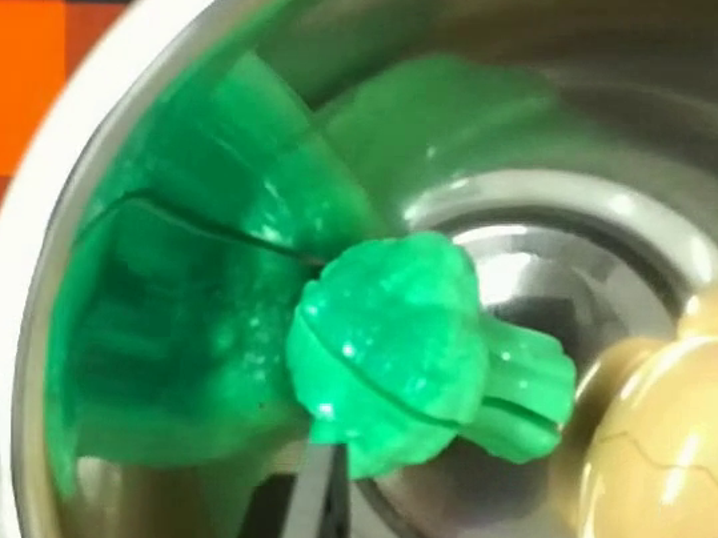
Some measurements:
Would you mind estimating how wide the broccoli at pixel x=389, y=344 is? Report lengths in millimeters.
Best guess: 58 millimeters.
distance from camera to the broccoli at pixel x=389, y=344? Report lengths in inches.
Looks like 7.3 inches.
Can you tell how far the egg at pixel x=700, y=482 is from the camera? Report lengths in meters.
That's 0.193 meters.
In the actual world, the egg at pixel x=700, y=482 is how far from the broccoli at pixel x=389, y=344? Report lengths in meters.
approx 0.067 meters
